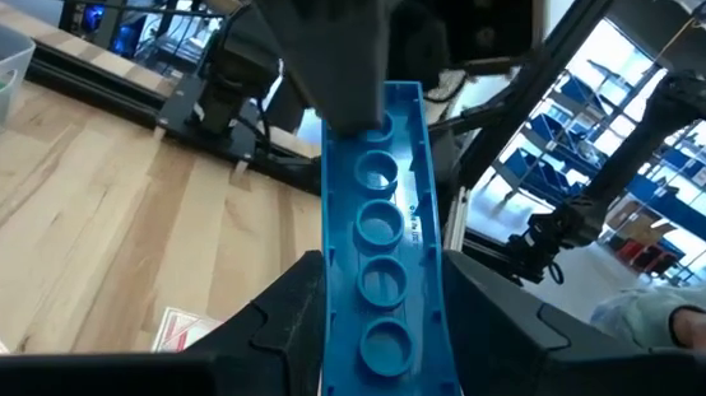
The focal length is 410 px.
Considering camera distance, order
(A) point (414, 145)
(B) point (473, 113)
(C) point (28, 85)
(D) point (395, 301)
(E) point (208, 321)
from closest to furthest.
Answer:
(D) point (395, 301) → (A) point (414, 145) → (E) point (208, 321) → (C) point (28, 85) → (B) point (473, 113)

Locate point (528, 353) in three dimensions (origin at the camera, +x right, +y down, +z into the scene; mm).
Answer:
(27, 24, 63)

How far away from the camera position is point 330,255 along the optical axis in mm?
107

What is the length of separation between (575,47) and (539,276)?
16.42 inches

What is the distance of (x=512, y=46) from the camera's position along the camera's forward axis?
7.13 inches

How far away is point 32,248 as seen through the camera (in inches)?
11.53

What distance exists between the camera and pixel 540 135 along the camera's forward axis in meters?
4.236

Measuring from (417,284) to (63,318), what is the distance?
0.872ft

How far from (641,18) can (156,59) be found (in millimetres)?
4927

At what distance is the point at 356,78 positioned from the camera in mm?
106

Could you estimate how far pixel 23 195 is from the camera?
0.326 m

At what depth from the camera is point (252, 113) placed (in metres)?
0.636

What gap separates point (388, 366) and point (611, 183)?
741mm

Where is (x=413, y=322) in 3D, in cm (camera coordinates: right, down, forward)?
(1.5, 3.1, 10.1)

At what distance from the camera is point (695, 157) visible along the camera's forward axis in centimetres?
442.3

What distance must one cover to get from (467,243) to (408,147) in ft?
2.009

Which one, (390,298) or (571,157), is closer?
(390,298)

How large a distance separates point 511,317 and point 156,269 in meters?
0.330

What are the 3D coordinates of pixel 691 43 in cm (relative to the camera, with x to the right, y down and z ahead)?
(358.8, -163.5, 436.5)

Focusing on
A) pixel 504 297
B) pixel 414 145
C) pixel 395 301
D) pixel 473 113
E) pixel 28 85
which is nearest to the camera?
pixel 504 297

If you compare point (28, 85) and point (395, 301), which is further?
point (28, 85)

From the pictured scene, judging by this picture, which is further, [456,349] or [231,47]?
[231,47]

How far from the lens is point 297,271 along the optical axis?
0.092m
